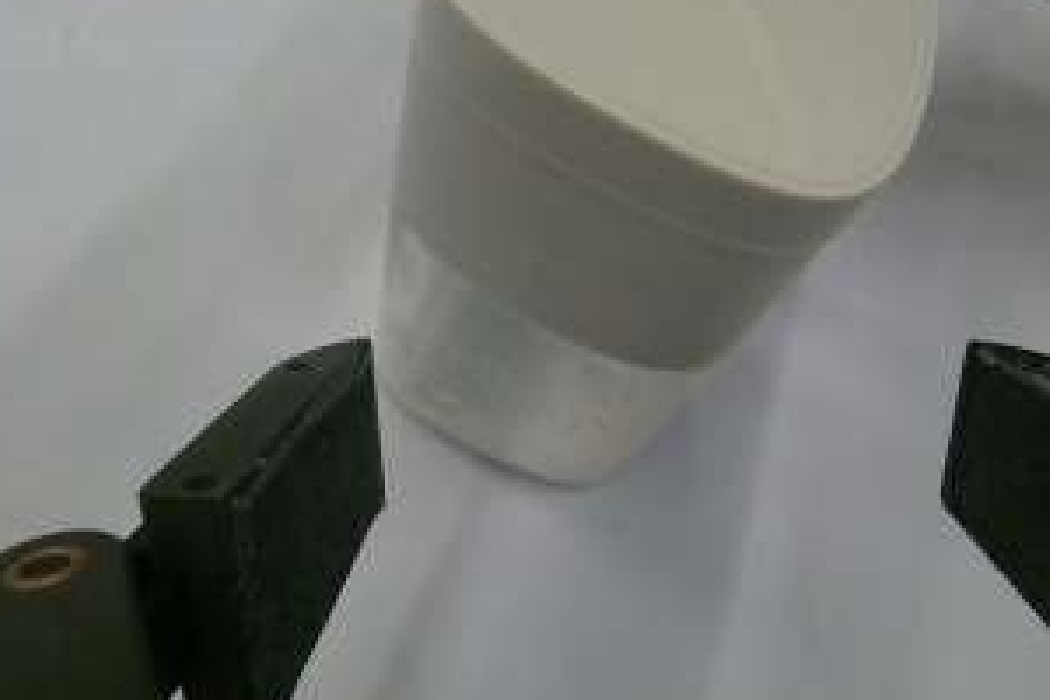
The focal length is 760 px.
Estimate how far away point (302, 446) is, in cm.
7.8
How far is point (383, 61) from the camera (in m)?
0.238
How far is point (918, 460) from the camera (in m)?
0.227
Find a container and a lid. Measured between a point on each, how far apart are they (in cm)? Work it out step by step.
Container: pixel (663, 110), depth ≈ 9.7 cm
Lid: pixel (740, 61), depth ≈ 10.6 cm
Gap in the image plane ≈ 1.5 cm
Depth gap = 10.6 - 9.7 = 0.9 cm
Total distance = √(gap in the image plane² + depth gap²) = √(1.5² + 0.9²) = 1.7 cm
